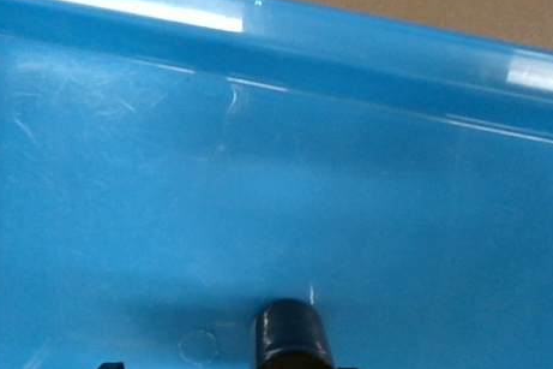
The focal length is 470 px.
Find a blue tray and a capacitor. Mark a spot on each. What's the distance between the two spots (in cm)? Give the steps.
Blue tray: pixel (112, 172), depth: about 17.1 cm
Capacitor: pixel (290, 367), depth: about 14.7 cm
Offset in the image plane: about 9.1 cm
Depth offset = 17.1 - 14.7 = 2.4 cm
Distance = sqrt(offset in the image plane^2 + depth offset^2) = sqrt(9.1^2 + 2.4^2) = 9.4 cm
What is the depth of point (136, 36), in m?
0.144
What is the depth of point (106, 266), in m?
0.182
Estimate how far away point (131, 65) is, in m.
0.159
